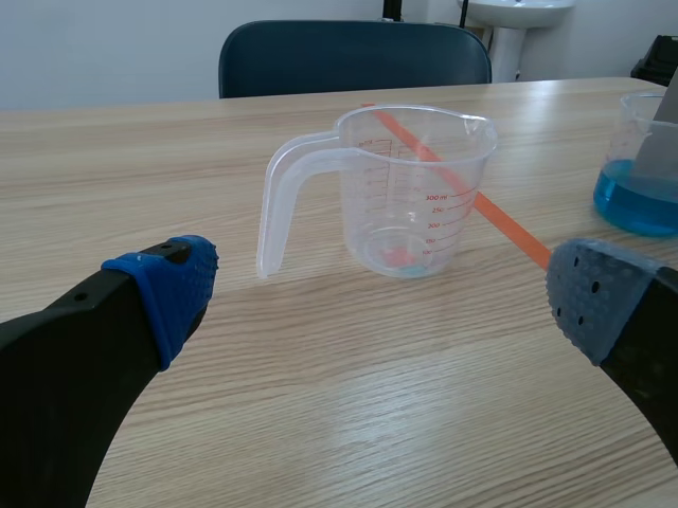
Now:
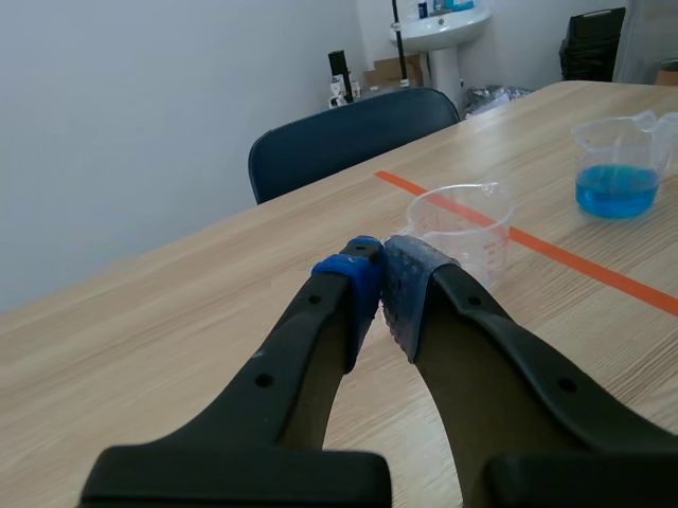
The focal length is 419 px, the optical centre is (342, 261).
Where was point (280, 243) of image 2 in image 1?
[205, 142]
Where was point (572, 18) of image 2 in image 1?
[659, 37]
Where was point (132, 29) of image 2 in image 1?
out of view
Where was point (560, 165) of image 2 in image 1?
[589, 156]
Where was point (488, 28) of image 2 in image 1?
[566, 20]
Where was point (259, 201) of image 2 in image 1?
[221, 95]
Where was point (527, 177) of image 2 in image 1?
[541, 157]
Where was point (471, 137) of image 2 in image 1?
[501, 100]
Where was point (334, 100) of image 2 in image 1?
hidden
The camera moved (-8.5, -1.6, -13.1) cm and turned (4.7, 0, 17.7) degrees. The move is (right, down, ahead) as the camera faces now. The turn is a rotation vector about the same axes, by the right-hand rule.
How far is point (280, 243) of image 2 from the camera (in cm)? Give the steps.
Match in image 1: (205, 142)
Lens distortion: small
Corrected for the turn = (205, 142) rotated by (-4.7, 0, -17.7) degrees = (183, 224)
Shift in x = 183 − 280 = -97 px
Pixels from centre = 183 − 342 = -159 px
Depth = (focal length × move right − pixels from centre × move ahead) / shift = (419 × (-8.5) − (-159) × (-13.1)) / (-97) = (-3561.5 − 2082.9) / (-97) = -5644.4 / (-97) = 58.2 cm
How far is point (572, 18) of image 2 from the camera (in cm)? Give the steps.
Match in image 1: (659, 37)
Lens distortion: small
Corrected for the turn = (659, 37) rotated by (-4.7, 0, -17.7) degrees = (570, -1)
Shift in y = -1 − 18 = -19 px
Pixels from centre = -1 − 261 = -262 px
Depth = (focal length × move down − pixels from centre × move ahead) / shift = (419 × (-1.6) − (-262) × (-13.1)) / (-19) = (-670.4 − 3432.2) / (-19) = -4102.6 / (-19) = 215.9 cm
